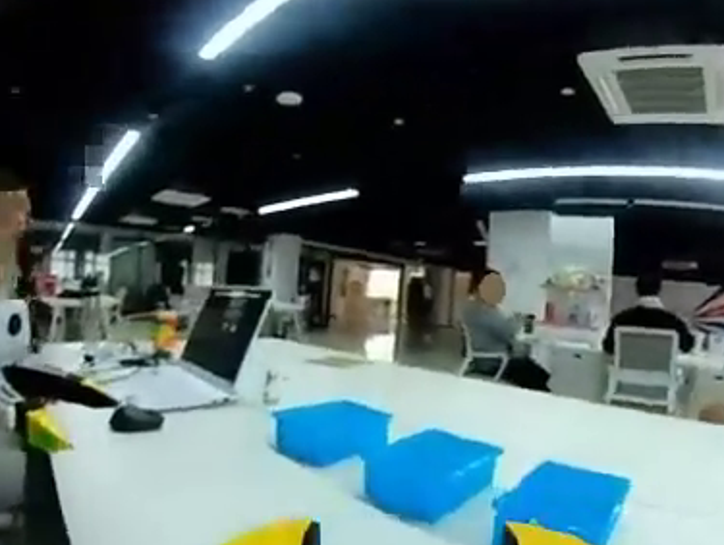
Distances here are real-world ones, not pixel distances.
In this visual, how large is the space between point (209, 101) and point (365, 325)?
9.622 feet

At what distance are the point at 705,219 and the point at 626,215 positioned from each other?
3.511ft

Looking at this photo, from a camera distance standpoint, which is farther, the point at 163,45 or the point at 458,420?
the point at 163,45

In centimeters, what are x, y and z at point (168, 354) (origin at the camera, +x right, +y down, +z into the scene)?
(-61.4, 23.6, 116.8)

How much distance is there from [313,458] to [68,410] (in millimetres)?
494

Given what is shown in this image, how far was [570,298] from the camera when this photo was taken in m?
3.710

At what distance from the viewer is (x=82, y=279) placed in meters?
4.666

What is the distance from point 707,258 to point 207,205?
6.426 m

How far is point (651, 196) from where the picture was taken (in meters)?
3.837

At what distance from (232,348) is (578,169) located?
143.35 inches

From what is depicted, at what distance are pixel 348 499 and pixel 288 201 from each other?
486.2cm

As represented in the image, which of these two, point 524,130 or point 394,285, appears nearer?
point 524,130

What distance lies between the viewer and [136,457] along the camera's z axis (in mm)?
468

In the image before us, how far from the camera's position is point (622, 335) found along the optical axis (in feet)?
7.273

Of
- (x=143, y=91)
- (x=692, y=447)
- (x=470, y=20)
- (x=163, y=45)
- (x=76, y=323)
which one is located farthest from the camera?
(x=76, y=323)

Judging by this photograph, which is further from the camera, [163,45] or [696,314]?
[696,314]

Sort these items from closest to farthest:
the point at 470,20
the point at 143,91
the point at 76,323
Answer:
1. the point at 470,20
2. the point at 143,91
3. the point at 76,323

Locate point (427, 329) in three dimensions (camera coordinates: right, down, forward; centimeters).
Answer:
(73.4, 63.5, 450.2)

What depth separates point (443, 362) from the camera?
426.0cm

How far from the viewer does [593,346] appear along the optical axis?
2936mm

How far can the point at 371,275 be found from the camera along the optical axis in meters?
4.739

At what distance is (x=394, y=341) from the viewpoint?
447.6cm

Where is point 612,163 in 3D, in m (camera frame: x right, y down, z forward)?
(2.258, -1.102, 3.174)
